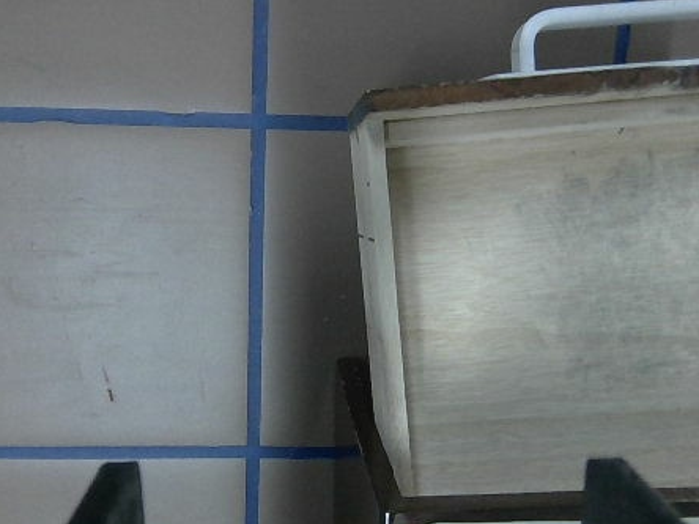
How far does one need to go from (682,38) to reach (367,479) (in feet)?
1.194

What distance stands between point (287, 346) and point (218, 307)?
5.7 centimetres

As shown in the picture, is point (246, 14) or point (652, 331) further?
point (246, 14)

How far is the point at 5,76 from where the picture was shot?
46.8 cm

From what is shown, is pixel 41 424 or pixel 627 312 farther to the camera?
pixel 41 424

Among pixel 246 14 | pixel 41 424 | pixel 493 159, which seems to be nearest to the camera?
pixel 493 159

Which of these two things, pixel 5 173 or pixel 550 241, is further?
pixel 5 173

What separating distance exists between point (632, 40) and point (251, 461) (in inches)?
15.53

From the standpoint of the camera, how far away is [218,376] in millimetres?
520

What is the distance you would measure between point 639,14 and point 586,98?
66 millimetres

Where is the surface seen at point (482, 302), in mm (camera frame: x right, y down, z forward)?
(72, 22, 404)

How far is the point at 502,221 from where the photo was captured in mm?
403

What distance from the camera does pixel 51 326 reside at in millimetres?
501

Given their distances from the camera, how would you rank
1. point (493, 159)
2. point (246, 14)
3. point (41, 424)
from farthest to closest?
point (41, 424)
point (246, 14)
point (493, 159)

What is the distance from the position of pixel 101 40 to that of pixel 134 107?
46mm

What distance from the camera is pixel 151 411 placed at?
0.520 metres

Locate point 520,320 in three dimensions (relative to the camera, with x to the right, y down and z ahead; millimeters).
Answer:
(93, 32, 407)

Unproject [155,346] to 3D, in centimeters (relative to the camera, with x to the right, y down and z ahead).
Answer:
(-13.7, 6.0, 51.1)

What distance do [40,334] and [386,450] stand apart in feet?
0.876

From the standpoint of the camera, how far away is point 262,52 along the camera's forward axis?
48.3 cm

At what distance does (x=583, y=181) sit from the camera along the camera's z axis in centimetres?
40.6

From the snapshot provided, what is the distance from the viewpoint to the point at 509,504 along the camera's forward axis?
32.7 centimetres

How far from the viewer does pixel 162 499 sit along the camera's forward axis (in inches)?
20.96
